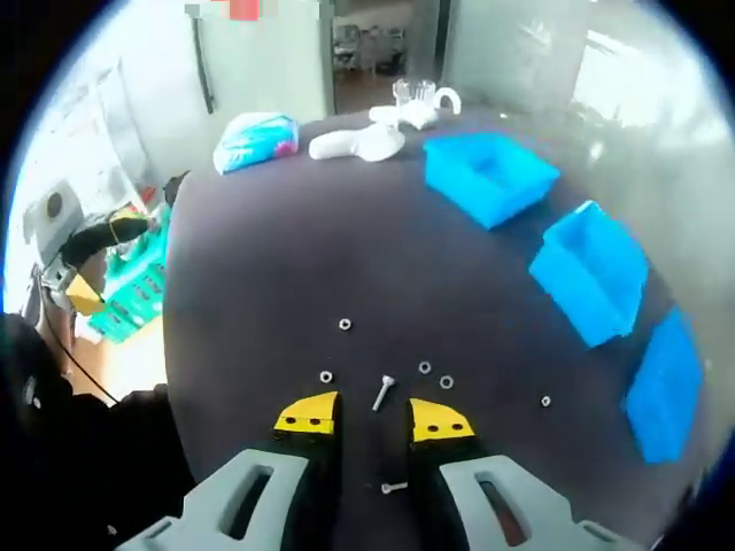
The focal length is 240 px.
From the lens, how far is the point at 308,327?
177mm

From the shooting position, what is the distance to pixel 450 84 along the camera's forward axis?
50.1cm

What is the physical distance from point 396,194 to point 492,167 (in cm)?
18.1

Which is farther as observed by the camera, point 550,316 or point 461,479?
point 550,316

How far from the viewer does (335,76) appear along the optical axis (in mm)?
1034

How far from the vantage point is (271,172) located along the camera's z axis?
0.301m

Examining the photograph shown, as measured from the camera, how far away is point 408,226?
0.237m

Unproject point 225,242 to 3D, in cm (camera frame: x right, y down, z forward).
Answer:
(-16.9, -4.5, 22.6)

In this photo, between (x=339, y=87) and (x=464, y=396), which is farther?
(x=339, y=87)

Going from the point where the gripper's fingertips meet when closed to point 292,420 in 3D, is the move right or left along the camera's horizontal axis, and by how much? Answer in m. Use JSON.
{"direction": "left", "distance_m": 0.045}

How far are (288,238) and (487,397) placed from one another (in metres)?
0.224

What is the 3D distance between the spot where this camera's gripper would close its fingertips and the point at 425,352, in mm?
46

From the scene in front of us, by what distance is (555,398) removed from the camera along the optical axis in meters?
0.142

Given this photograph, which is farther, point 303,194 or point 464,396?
point 303,194

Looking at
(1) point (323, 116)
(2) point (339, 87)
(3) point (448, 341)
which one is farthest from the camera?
(1) point (323, 116)

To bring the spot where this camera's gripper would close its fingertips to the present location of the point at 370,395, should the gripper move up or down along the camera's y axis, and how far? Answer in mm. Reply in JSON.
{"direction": "down", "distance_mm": 20}

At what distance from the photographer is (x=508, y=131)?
0.429 m

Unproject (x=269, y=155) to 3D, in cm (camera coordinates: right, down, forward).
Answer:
(-17.3, -20.0, 31.3)

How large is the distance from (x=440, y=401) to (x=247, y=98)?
1.623 m

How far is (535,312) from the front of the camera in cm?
18.4

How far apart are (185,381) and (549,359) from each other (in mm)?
306

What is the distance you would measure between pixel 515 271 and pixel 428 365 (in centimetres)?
12.7

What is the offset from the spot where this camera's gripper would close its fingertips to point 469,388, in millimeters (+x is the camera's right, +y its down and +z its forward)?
(51, 19, 25)

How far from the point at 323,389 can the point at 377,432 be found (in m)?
0.046

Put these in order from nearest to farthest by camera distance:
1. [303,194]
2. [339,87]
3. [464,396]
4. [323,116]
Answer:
[464,396] < [303,194] < [339,87] < [323,116]

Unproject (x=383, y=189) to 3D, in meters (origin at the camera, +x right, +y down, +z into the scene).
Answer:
(0.003, -0.110, 0.271)

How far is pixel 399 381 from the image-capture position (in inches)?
6.15
